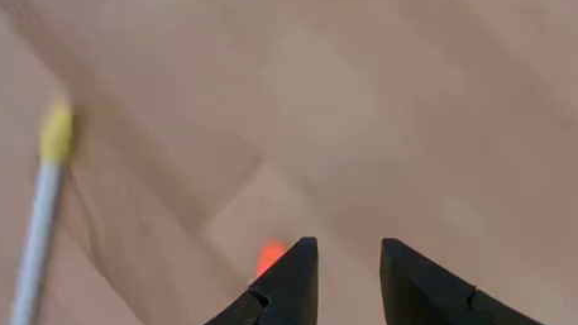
Please tell me the depth of the point at (267, 294) as seen from the camera. No need to be exact. About 7 centimeters
Please tell me the depth of the point at (85, 115) as seen from the camera. No need to be exact. About 19 centimeters
Please tell me the depth of the point at (471, 307) as seen from the camera. No need to be exact. About 7 centimeters
Please tell me the depth of the point at (421, 130) as seen from the camera. No need to be exact. About 15 centimeters
Please tell me the depth of the point at (348, 200) as seen from the camera. No need to be exact. About 16 centimeters
Please tell me the depth of the point at (168, 82) as seen from the camera. No need to be exact. About 18 centimeters
Can you tell how far the point at (3, 220) is from the camera? No need to be exact. About 20 centimeters
